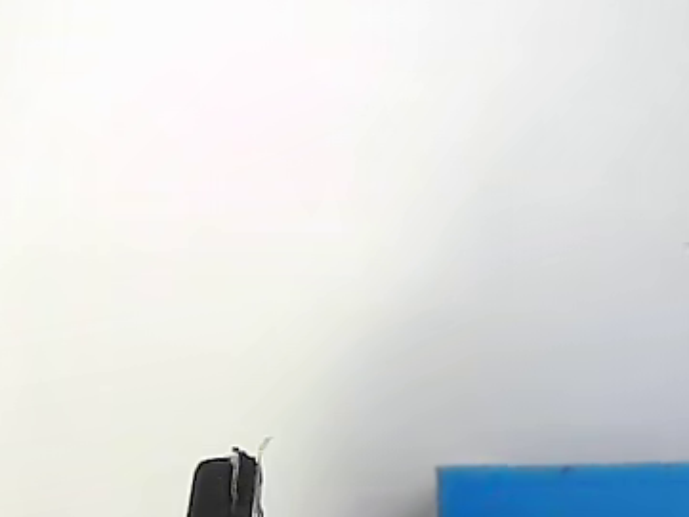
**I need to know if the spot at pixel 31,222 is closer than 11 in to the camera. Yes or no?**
yes

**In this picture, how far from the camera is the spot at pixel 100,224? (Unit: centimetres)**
17.3

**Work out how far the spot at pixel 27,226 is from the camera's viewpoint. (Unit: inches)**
6.9

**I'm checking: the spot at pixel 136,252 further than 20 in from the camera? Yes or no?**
no

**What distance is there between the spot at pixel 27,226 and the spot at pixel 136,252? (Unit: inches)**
0.7

